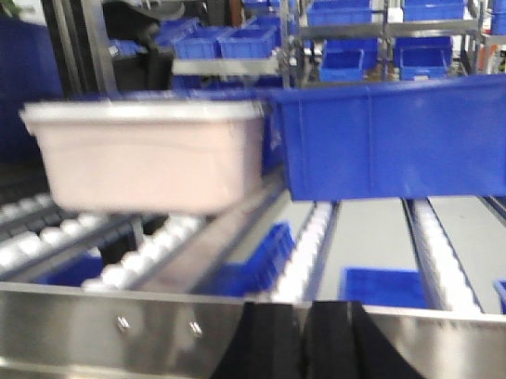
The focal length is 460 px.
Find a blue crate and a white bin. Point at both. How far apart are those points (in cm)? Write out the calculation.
Blue crate: pixel (436, 135), depth ≈ 64.1 cm
White bin: pixel (149, 153), depth ≈ 60.1 cm
Difference across the image ≈ 38.6 cm
Depth difference = 64.1 - 60.1 = 4.0 cm
Straight-line distance = sqrt(difference across the image^2 + depth difference^2) = sqrt(38.6^2 + 4.0^2) = 38.8 cm
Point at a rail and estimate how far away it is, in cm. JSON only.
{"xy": [112, 345], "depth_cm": 36.4}
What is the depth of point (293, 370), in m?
0.090
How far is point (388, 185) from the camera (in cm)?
67.3
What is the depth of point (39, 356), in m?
0.380
